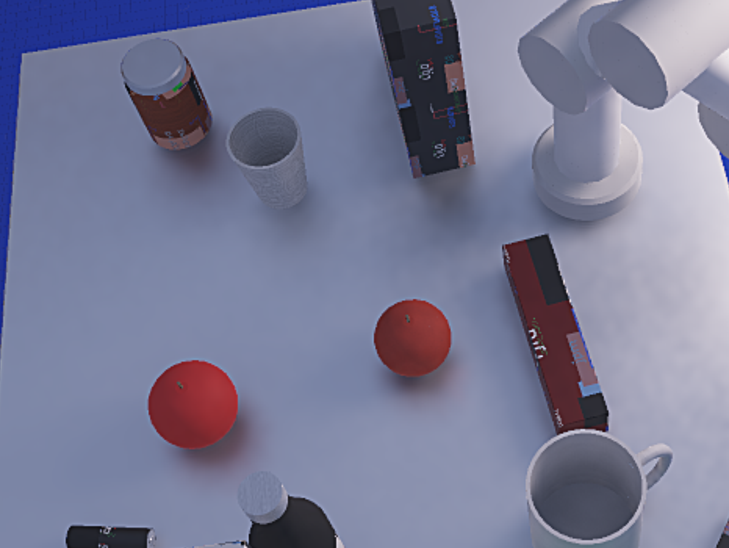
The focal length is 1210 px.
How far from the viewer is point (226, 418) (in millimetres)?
1032

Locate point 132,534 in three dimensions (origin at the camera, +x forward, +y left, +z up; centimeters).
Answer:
(101.7, 19.2, -21.6)

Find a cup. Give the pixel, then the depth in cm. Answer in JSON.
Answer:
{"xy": [265, 147], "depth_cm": 117.6}

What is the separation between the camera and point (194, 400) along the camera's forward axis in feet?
3.34

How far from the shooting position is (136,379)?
43.82 inches

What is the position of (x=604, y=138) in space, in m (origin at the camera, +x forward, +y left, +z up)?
(1.048, -0.210, 0.119)

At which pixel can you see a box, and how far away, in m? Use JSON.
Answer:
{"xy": [415, 25], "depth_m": 0.994}

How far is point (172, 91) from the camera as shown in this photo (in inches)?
45.84

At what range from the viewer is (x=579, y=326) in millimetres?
1027

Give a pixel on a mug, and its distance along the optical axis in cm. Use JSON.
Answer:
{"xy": [588, 503], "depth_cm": 98.4}

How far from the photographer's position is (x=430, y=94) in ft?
3.52

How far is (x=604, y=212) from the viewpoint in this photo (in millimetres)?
1108

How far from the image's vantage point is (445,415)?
1048 mm
